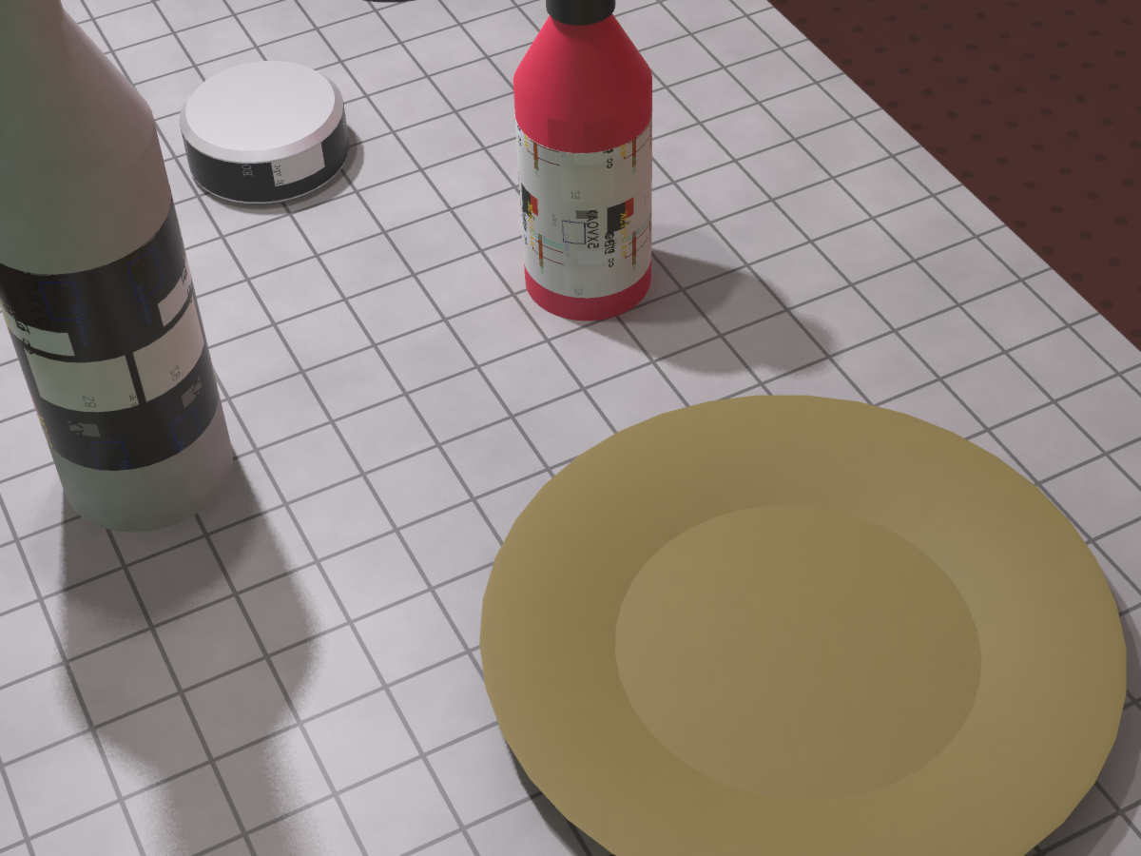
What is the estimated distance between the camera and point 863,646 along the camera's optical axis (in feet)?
2.42

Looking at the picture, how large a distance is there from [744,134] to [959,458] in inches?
10.30

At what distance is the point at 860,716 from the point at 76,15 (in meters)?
0.64

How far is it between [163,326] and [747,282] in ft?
0.99

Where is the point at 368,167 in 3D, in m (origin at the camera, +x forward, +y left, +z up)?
(0.965, 0.106, 0.137)

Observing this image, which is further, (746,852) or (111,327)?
(111,327)

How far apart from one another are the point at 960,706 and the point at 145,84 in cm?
57.9

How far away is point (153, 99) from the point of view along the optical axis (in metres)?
1.01

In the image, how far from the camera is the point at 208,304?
895 mm

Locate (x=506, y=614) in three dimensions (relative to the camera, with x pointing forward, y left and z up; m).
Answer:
(0.740, 0.026, -0.076)

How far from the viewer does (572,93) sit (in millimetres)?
791

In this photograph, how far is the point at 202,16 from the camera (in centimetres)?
106.6

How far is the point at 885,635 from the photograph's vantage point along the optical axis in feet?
2.44

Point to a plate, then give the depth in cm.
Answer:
(802, 639), 74.2 cm

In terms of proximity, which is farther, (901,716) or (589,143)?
(589,143)

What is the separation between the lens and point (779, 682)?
72.8 centimetres

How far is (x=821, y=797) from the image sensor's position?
0.69 m

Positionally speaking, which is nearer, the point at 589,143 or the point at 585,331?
the point at 589,143
